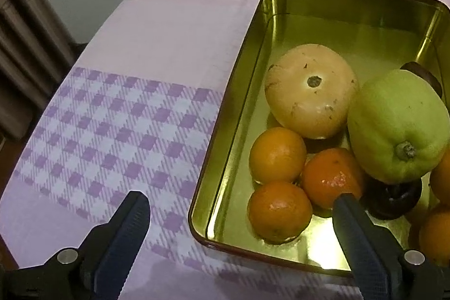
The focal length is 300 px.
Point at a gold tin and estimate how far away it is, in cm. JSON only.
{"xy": [379, 29], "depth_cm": 26.6}
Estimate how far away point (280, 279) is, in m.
0.169
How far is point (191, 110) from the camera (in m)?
0.244
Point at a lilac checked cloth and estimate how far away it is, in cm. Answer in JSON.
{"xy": [107, 136], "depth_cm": 24.2}
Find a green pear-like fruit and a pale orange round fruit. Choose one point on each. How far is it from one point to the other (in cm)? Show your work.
Green pear-like fruit: at (398, 117), depth: about 12.9 cm
Pale orange round fruit: at (280, 211), depth: about 16.1 cm
Gap across the image: about 7.5 cm
Depth gap = 16.1 - 12.9 = 3.2 cm
Distance = sqrt(gap across the image^2 + depth gap^2) = sqrt(7.5^2 + 3.2^2) = 8.2 cm
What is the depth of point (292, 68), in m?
0.193
